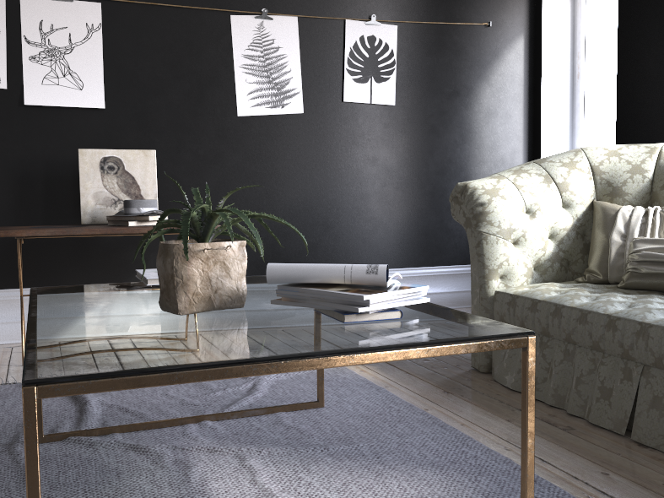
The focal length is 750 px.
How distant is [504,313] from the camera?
3.45 meters

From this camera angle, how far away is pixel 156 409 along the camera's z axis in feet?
10.2

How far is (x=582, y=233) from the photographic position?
377 cm

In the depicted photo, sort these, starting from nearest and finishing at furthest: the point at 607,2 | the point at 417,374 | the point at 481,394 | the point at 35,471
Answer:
the point at 35,471 → the point at 481,394 → the point at 417,374 → the point at 607,2

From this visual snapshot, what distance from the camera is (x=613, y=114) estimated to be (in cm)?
550

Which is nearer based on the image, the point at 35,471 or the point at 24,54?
the point at 35,471

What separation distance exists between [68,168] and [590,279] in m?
3.13

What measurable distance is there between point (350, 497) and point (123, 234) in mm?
2405

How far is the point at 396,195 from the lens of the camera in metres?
5.47

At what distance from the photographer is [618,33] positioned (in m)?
4.96

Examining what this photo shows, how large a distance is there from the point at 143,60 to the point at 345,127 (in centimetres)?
142

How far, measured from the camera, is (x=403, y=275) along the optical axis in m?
5.52

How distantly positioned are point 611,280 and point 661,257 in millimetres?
349

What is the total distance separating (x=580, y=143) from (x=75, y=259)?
382 cm

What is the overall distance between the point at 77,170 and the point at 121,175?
380 millimetres

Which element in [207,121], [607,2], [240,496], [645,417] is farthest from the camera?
[607,2]

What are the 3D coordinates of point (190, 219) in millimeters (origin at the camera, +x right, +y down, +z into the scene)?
(-375, -79, 2001)

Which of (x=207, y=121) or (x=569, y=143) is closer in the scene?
(x=207, y=121)

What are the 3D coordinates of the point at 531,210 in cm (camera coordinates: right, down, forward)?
(99, -19, 370)

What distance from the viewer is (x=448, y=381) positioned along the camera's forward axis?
3.49m

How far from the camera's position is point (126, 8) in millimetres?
4719

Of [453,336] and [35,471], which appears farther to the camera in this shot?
[453,336]

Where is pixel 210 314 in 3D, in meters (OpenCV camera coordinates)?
(-0.33, 0.18, 2.03)
